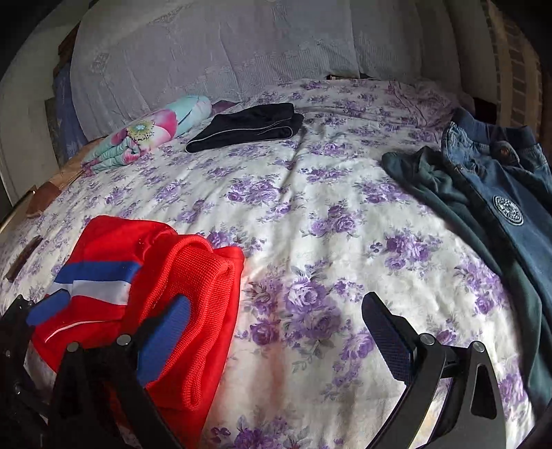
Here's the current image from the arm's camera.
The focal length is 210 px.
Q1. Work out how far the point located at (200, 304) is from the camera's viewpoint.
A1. Approximately 10.5 centimetres.

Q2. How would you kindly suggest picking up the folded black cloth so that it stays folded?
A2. Grip all the layers together and lift gently

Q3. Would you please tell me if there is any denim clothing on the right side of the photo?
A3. Yes, there is

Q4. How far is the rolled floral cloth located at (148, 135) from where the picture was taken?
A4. Approximately 46.9 centimetres.

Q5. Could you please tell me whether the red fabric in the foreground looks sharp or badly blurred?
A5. Fairly sharp

